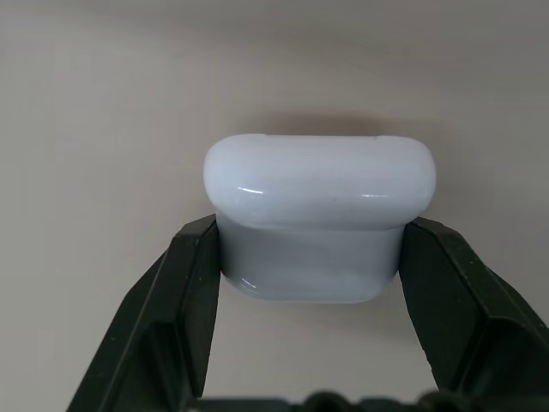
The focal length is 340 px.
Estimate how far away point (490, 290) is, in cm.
6.3
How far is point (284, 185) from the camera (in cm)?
7.4
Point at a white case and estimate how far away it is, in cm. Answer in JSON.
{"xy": [317, 184], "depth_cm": 7.4}
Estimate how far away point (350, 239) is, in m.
0.084
